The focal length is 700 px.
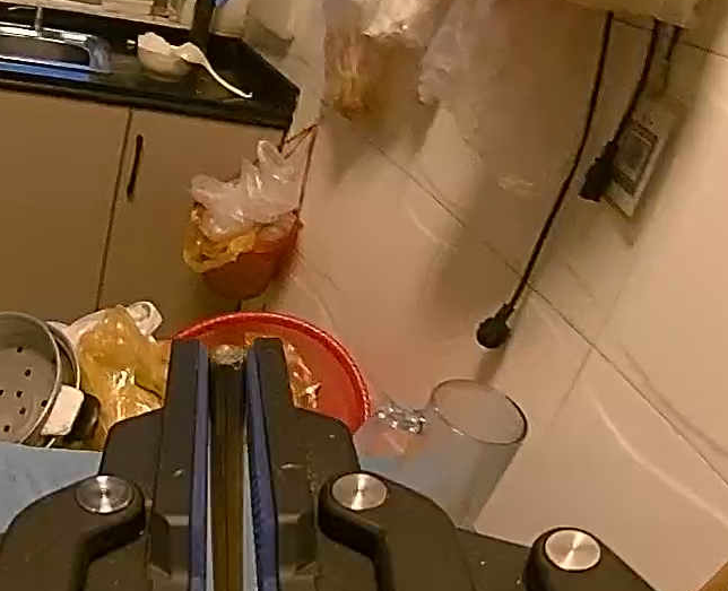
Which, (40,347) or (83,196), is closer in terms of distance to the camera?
(40,347)

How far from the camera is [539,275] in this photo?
744 mm

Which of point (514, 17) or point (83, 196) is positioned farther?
point (83, 196)

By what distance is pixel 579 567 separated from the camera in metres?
0.072

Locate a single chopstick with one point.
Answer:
(231, 536)

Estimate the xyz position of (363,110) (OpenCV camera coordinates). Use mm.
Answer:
(3, -289, 1068)

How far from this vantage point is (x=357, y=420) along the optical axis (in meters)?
0.920

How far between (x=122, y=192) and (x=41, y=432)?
2.575 feet

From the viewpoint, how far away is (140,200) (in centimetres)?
140.1

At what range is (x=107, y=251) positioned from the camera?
144.1 cm

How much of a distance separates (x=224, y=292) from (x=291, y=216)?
0.210 metres

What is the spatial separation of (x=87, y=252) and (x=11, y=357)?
2.087 ft

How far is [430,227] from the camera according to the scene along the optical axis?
0.942 m

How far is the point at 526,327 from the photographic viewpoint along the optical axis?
76.0 cm

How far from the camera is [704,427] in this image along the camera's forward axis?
0.538m

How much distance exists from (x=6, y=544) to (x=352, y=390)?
893 mm

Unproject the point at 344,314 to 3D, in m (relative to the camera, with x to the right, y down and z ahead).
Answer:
(-0.032, 0.032, 1.158)
